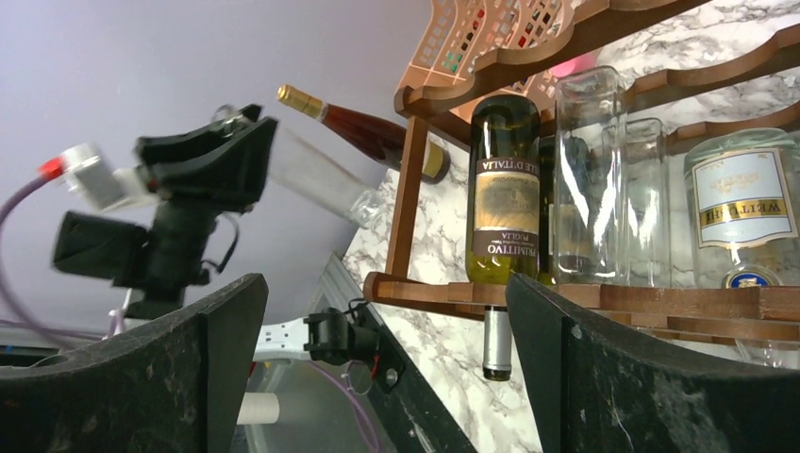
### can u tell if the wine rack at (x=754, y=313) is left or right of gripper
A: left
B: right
B

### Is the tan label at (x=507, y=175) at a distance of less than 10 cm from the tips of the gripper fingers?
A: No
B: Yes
A

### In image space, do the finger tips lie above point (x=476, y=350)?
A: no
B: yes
B

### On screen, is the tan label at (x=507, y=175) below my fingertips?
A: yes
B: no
B

